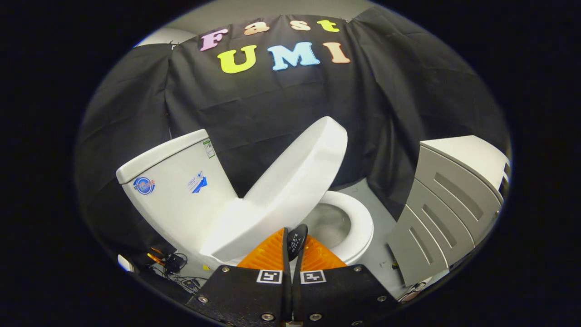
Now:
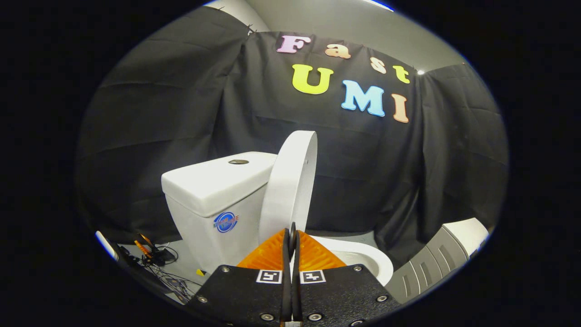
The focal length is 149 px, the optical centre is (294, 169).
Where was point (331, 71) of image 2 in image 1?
[254, 46]
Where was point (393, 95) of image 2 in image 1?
[324, 44]
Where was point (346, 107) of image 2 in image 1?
[278, 69]
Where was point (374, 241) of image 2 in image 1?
[369, 188]
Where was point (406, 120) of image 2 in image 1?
[347, 60]
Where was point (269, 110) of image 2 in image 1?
[209, 100]
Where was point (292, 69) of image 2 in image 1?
[218, 59]
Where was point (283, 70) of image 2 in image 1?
[210, 63]
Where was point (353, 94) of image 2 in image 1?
[281, 56]
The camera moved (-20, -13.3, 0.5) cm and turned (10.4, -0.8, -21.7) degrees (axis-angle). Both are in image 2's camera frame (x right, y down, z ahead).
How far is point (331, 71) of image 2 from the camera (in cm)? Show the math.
Same point in image 1: (254, 46)
Lens distortion: too large to triangulate
Estimated depth ~ 91.2 cm
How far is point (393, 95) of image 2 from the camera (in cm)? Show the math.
Same point in image 1: (324, 44)
Lens distortion: too large to triangulate
Estimated depth ~ 89.4 cm
